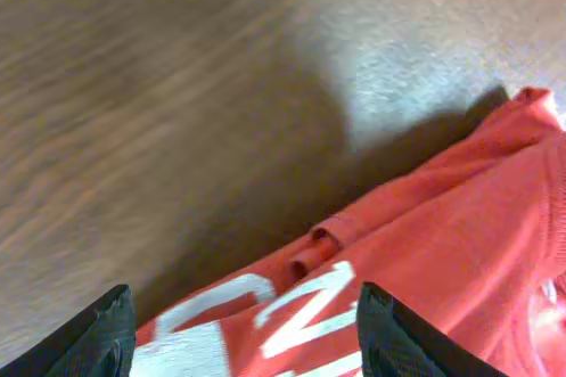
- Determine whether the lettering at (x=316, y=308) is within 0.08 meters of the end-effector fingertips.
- Yep
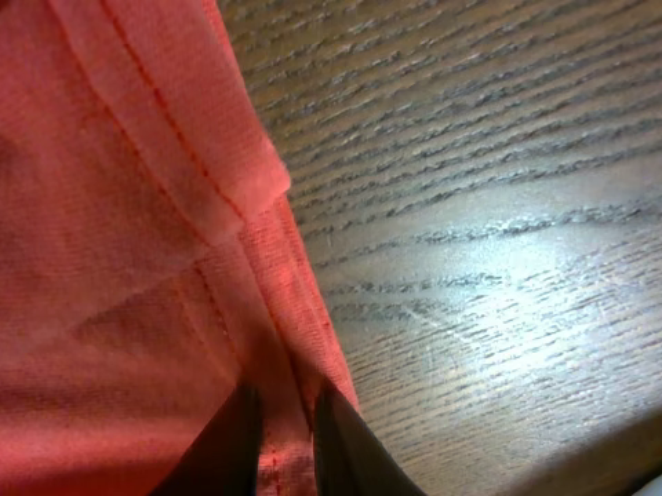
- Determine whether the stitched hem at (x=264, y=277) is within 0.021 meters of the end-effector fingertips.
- Nope
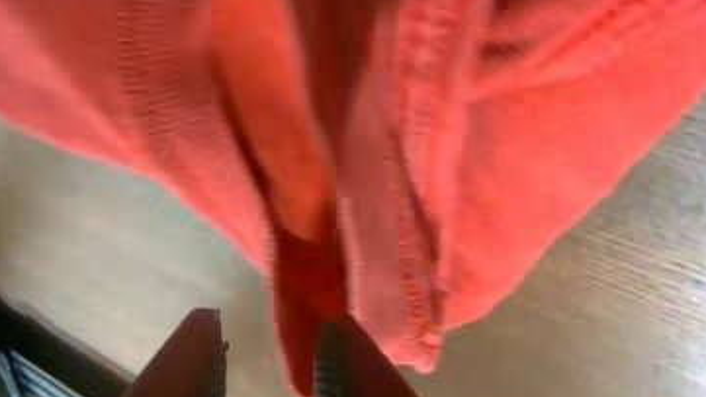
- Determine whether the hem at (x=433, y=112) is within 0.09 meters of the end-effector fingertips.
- Yep
